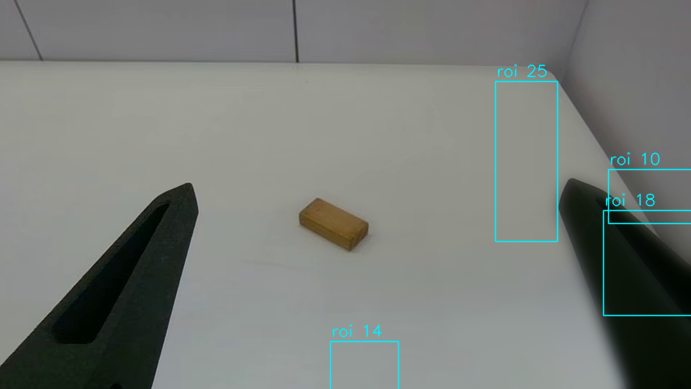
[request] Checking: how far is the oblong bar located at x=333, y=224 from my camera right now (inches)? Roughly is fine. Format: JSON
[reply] {"value_in": 16}
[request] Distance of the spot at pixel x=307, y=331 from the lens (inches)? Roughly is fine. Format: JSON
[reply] {"value_in": 13}
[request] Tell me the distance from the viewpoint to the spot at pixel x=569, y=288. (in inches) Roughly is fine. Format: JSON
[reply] {"value_in": 14}
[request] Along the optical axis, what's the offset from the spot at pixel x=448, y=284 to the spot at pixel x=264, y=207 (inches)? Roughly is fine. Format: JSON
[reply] {"value_in": 3}
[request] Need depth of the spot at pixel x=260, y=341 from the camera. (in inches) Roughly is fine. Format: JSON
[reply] {"value_in": 13}
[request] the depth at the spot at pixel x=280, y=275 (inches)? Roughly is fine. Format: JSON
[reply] {"value_in": 15}
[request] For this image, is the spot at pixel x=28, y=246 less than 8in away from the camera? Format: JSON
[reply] {"value": false}
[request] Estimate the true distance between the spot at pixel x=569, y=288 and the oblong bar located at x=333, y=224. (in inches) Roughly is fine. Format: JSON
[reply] {"value_in": 7}
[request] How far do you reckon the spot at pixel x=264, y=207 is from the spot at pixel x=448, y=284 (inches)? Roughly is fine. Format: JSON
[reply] {"value_in": 7}
